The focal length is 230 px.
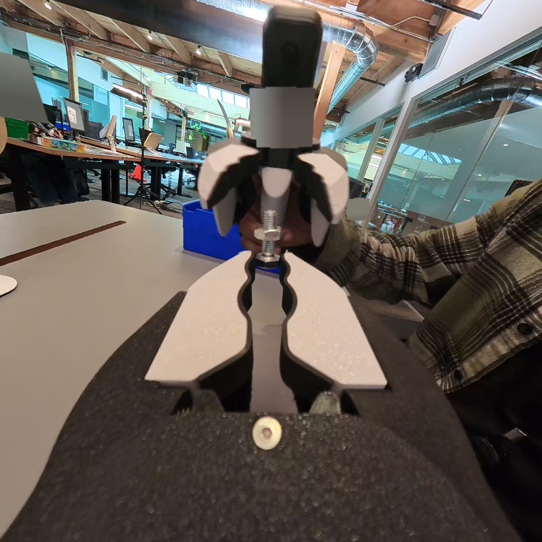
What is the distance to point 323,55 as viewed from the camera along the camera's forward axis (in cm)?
364.9

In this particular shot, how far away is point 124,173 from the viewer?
4917mm

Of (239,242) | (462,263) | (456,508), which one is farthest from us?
(239,242)

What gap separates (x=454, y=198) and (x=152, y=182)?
14.574 feet

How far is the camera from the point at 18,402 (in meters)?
0.18

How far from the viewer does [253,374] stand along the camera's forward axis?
0.26 m

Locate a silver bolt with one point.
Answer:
(268, 247)

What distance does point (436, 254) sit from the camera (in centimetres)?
34.5

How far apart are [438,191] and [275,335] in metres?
3.94

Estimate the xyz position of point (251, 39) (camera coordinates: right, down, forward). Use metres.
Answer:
(-0.282, -3.247, 3.302)

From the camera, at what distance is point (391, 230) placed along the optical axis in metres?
3.82

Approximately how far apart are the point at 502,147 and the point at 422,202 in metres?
0.96

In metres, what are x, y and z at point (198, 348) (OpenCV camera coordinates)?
(-0.022, 0.024, 0.071)

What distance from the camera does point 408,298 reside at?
37.6 centimetres

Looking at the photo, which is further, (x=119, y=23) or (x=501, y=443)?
(x=119, y=23)

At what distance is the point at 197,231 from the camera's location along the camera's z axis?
20.44 inches

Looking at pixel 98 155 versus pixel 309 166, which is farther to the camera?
pixel 98 155

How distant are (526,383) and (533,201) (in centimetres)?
21.3

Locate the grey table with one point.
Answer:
[81, 295]
